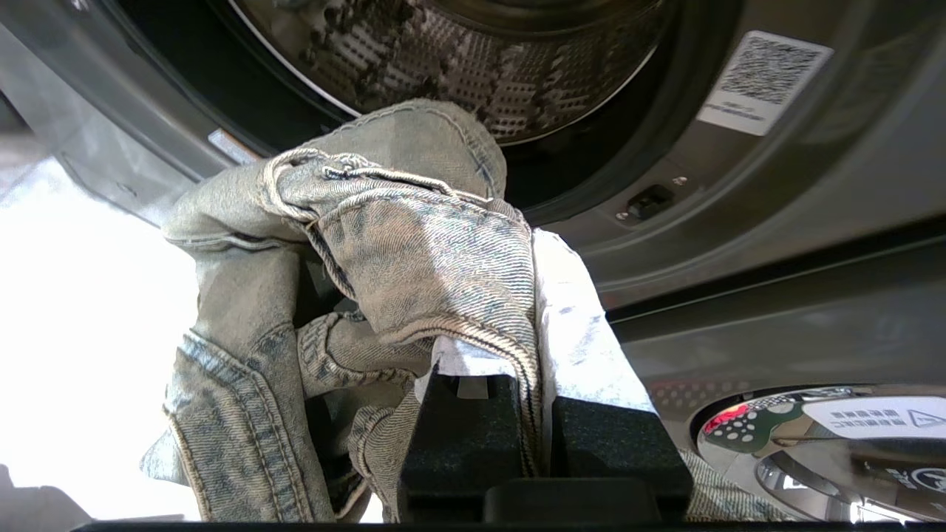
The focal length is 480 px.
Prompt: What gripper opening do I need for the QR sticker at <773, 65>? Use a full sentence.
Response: The QR sticker at <773, 65> measures 0.042 m across.

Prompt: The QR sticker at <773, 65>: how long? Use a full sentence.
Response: The estimated length of the QR sticker at <773, 65> is 0.059 m.

